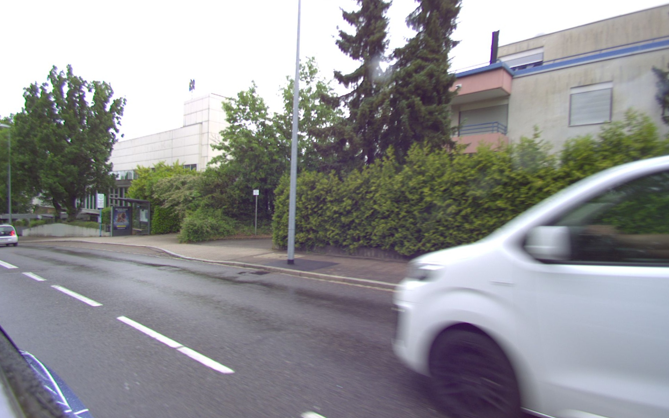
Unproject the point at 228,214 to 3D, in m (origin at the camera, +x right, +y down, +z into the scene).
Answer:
(-6.43, 0.30, 21.13)

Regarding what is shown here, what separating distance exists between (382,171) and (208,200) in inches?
466

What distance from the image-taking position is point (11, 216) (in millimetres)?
40769

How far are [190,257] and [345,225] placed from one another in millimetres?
6128

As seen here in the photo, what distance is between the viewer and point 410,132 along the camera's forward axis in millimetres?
12758

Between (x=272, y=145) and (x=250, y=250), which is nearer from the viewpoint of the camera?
(x=250, y=250)

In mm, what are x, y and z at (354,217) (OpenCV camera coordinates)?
(659, 271, 11423)

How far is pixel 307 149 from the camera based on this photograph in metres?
24.5

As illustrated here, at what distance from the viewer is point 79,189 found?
1354 inches

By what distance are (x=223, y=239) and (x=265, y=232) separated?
9.02ft

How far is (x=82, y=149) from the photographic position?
31.2 metres

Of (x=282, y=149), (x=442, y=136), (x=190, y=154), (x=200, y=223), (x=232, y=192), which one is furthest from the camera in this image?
(x=190, y=154)

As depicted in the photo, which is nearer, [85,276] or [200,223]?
[85,276]

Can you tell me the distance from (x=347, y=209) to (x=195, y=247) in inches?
347

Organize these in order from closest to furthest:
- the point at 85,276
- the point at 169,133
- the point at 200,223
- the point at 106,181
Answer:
the point at 85,276 → the point at 200,223 → the point at 106,181 → the point at 169,133

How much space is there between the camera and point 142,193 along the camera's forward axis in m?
27.0

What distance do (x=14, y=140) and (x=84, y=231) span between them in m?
9.63

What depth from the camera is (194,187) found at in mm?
22360

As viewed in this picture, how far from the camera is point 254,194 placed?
20739 millimetres

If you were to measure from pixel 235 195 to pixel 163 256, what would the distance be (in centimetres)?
718

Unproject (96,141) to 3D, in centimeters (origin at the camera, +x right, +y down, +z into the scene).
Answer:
(-2243, -621, 3251)

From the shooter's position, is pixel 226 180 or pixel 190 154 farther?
pixel 190 154

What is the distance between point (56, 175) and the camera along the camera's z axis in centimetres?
3034
